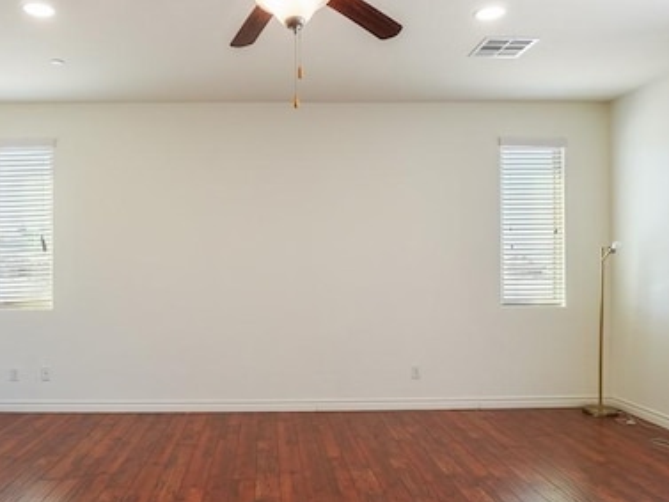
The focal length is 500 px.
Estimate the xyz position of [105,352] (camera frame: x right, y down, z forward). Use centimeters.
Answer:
(-209, 92, 431)

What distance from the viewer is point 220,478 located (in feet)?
9.89

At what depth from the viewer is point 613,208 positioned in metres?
4.98

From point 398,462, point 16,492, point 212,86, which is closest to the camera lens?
point 16,492

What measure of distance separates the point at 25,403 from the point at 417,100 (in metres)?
4.51

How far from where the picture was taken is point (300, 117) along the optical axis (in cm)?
462

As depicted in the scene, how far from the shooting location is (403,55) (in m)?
3.64

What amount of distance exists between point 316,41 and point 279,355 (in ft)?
8.70

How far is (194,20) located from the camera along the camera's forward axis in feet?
9.52

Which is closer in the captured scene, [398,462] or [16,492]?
[16,492]

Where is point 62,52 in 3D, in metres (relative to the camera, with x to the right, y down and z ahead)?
(-1.89, -1.38, 3.25)

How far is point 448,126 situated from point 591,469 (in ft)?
9.66

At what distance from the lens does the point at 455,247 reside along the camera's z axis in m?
4.79

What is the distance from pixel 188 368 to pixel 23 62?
2.80 meters

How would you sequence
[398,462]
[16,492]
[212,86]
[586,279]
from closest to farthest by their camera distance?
[16,492] < [398,462] < [212,86] < [586,279]

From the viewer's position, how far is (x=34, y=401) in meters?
4.21

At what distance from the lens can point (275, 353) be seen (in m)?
4.52

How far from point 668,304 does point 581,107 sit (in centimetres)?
189

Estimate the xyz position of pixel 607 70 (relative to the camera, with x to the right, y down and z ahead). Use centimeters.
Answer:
(205, -139, 417)

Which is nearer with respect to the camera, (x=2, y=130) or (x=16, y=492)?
(x=16, y=492)

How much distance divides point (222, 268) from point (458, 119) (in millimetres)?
2573

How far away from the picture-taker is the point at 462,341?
4777 millimetres
